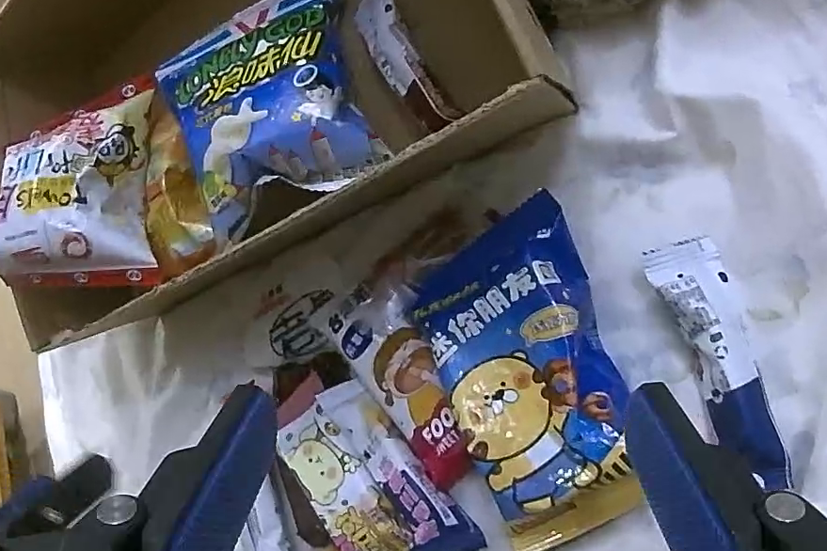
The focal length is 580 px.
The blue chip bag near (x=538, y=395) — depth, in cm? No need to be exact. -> Maybe 18 cm.
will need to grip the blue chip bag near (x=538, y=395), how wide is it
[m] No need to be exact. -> Close to 0.06 m.
